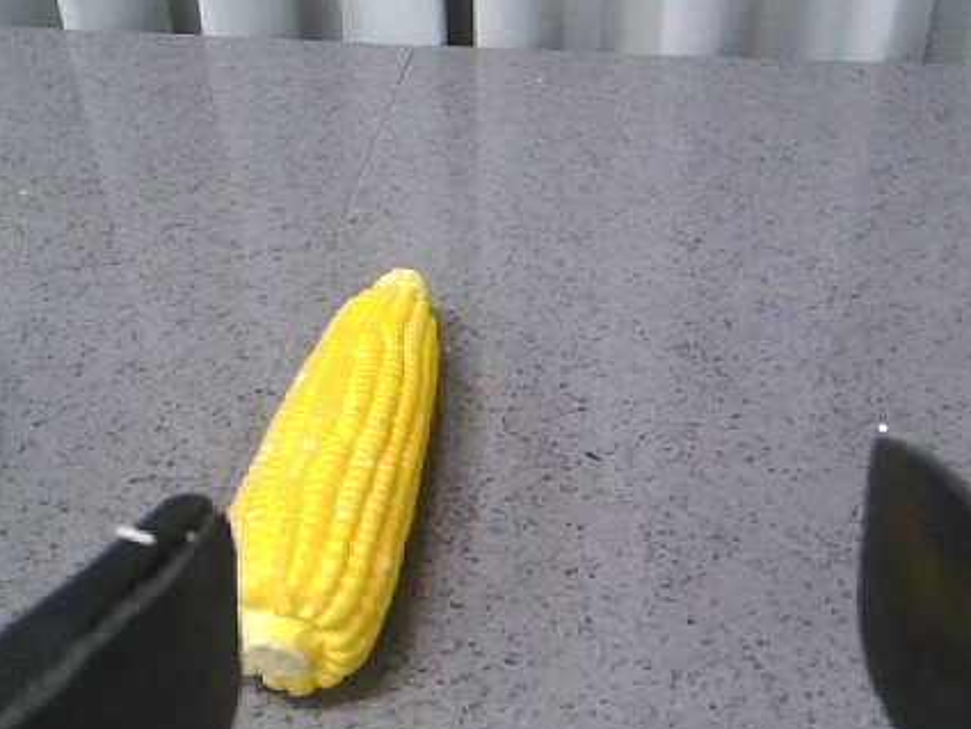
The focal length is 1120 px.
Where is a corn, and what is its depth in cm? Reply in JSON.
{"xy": [325, 497], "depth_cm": 31.4}
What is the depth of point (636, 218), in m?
0.533
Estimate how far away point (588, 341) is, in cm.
45.3
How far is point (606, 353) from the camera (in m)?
0.446
